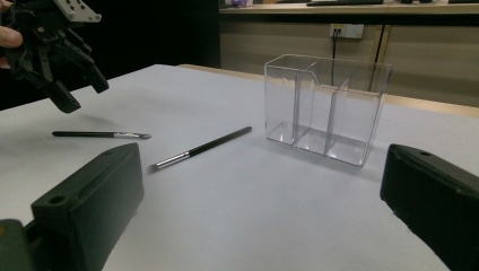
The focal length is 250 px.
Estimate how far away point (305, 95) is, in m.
0.271
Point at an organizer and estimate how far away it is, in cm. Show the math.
Position in the image: (324, 92)
Opposite edges: (264, 86), (379, 117)
Size in the image = √((379 − 264)² + (117 − 86)²) = 119 px
Actual size ≈ 12.8 cm
Depth = focal length × actual size / size in the image = 250 × 12.8 / 119 = 26.9 cm
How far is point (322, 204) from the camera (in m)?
0.229
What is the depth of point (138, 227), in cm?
21.9
